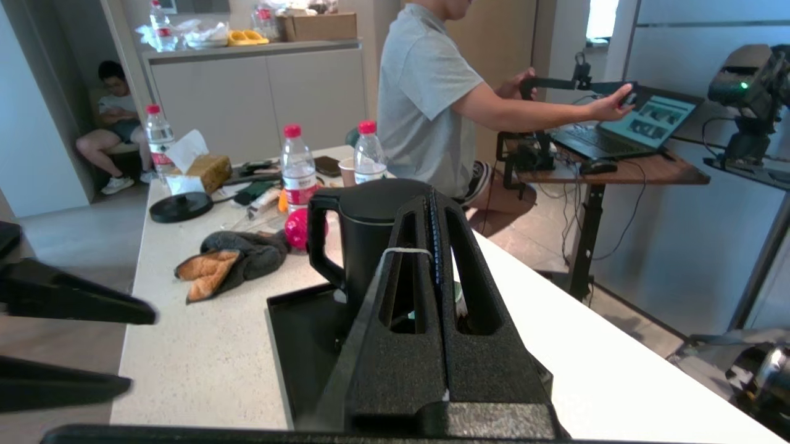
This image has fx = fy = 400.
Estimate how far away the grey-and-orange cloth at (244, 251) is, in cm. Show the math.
Actual span ≈ 19.4 cm
Edges: (182, 279), (283, 234)
Span in pixels = √((283 - 182)² + (279 - 234)²) = 111 px
Distance from the camera = focal length × actual span / span in pixels = 400 × 19.4 / 111 = 69.9 cm
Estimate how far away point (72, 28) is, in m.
3.656
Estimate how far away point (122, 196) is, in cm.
358.5
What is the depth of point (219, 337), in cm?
57.4
